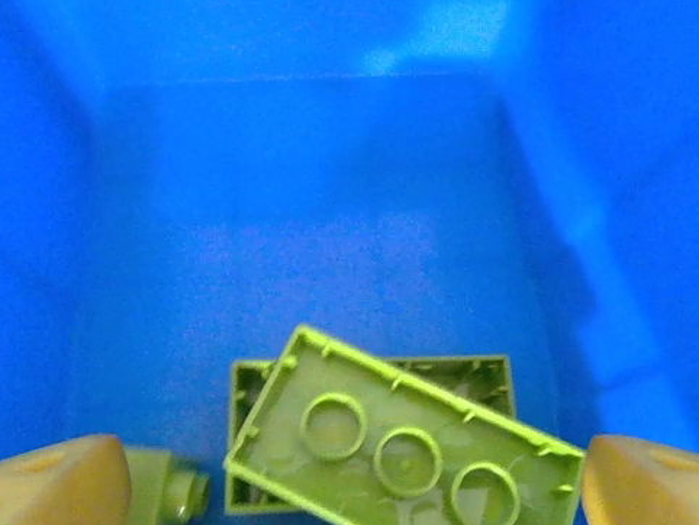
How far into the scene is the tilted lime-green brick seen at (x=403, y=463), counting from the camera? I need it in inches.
I'd say 4.5 inches.
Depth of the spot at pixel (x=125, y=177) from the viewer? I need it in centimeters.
The spot at pixel (x=125, y=177) sits about 16.9 centimeters away.
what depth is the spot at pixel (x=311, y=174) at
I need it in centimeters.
17.4 centimeters.
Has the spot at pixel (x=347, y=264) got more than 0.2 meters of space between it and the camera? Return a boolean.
False
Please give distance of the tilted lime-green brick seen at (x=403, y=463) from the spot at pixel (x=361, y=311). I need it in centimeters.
It comes to 5.3 centimeters.
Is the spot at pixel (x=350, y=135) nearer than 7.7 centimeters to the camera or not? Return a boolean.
False
